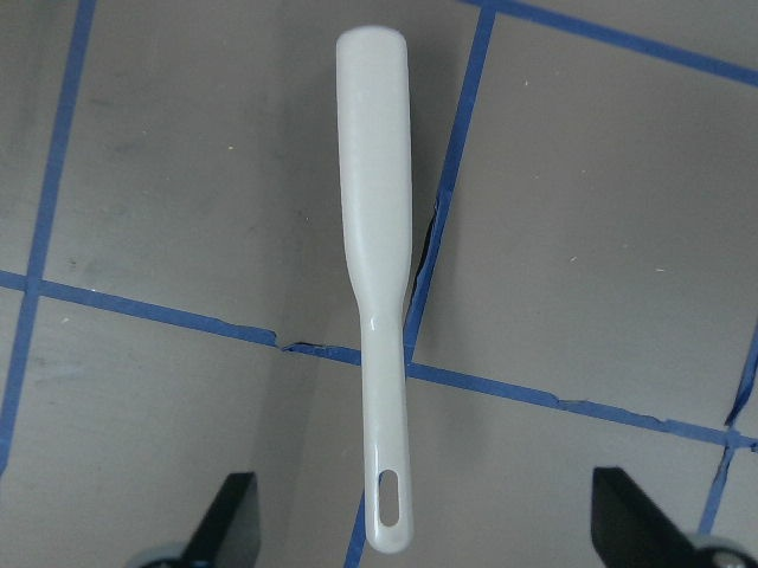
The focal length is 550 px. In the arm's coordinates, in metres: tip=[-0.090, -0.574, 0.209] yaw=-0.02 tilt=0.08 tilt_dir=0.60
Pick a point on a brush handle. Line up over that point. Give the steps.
Brush handle: pixel (372, 59)
Where the gripper would land: (390, 382)
Error right in the image: about -0.005 m
Error up in the image: about 0.171 m
Image right, in the arm's axes = (cos(yaw), sin(yaw)) = (cos(-0.02), sin(-0.02)) = (1.000, -0.020)
Image up, in the arm's axes = (-sin(yaw), cos(yaw)) = (0.020, 1.000)
Move = error right * image right + error up * image up = -0.005 * (1.000, -0.020) + 0.171 * (0.020, 1.000) = (-0.002, 0.171) m
Goal = tip + move = (-0.090, -0.574) + (-0.002, 0.171) = (-0.092, -0.403) m
Distance to move = sqrt((-0.002)^2 + 0.171^2) = 0.171 m
Already lined up (within 0.02 m)? 0.171 >= 0.02, so no
